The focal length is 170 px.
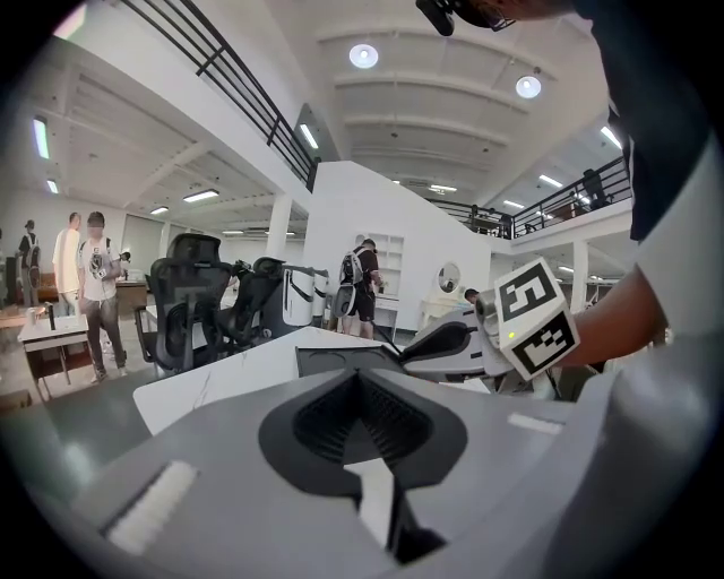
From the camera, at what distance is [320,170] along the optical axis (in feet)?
10.958

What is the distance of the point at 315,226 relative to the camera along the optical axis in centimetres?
337.1

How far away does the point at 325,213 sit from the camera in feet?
10.927

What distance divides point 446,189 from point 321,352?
811.1 centimetres

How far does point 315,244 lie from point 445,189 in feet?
20.611

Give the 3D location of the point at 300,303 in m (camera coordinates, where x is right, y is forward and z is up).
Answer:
(-0.830, 2.324, -0.242)

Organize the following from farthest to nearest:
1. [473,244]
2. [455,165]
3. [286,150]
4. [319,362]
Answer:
[455,165]
[473,244]
[286,150]
[319,362]

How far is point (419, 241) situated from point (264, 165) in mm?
2854

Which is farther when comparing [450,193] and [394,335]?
[450,193]

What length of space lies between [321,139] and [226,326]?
5428 millimetres

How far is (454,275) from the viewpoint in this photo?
3084mm

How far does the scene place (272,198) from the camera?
9.873ft

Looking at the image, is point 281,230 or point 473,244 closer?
point 281,230

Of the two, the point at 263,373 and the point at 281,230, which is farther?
the point at 281,230

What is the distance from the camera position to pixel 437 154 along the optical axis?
4718 mm

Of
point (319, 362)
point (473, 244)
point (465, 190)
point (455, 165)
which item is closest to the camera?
point (319, 362)

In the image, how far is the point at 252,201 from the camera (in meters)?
3.077

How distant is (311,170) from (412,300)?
3.656 metres

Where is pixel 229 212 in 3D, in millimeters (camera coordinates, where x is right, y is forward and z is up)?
(-3390, 3606, 1944)

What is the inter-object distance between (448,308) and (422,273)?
2.689 feet

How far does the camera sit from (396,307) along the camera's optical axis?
3.111 metres

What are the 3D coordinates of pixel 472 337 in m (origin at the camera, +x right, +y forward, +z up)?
(0.128, 0.169, -0.058)

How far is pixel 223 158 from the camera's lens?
166.5 centimetres
